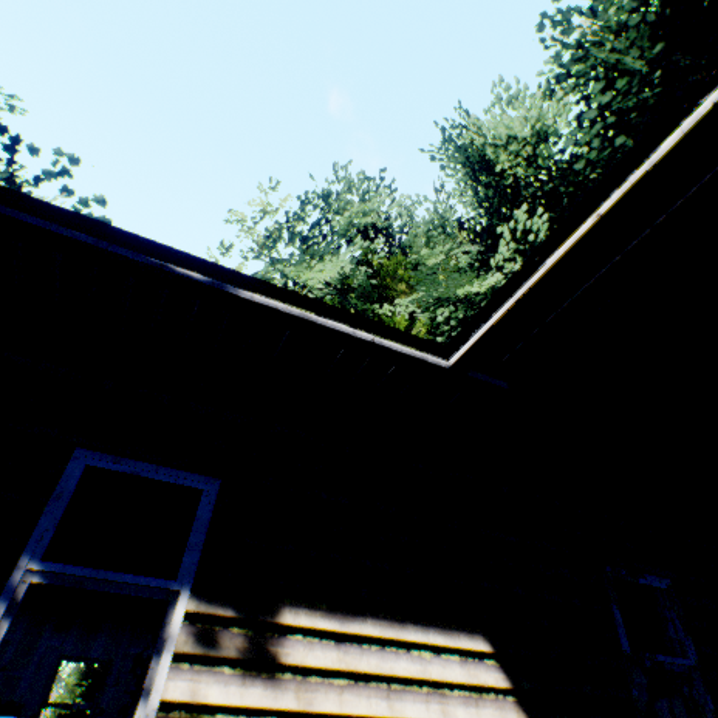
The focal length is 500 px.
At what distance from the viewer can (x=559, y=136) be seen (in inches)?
482

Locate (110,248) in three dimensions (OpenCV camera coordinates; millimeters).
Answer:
(-1610, -755, 3339)

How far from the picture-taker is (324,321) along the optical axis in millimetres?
3762

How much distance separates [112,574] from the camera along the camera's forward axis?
349 centimetres

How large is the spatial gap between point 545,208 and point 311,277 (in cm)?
902

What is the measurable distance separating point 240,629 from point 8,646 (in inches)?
407

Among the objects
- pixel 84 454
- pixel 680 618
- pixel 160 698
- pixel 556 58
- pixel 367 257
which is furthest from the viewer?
pixel 367 257

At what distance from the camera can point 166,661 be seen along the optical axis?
11.0ft

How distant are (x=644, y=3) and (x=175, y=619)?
48.5 feet

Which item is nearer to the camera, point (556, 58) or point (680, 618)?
point (680, 618)

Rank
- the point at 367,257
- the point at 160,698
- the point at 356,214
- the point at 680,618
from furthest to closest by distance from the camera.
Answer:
1. the point at 356,214
2. the point at 367,257
3. the point at 680,618
4. the point at 160,698

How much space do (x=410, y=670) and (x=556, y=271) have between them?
123 inches

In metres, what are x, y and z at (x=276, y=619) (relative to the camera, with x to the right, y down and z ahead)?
(-0.56, 1.81, 3.73)

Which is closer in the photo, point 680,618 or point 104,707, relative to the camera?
point 680,618

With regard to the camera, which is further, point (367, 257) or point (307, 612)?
point (367, 257)

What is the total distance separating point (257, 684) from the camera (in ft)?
11.5

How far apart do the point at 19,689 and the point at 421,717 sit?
1055 cm

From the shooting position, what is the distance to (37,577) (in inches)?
133

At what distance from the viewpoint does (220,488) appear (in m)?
4.06

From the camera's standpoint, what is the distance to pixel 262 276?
60.7 feet

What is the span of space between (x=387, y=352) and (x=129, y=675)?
1123cm

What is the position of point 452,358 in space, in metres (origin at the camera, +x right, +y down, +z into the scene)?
(0.79, -0.04, 4.03)

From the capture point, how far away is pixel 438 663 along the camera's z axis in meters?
4.02
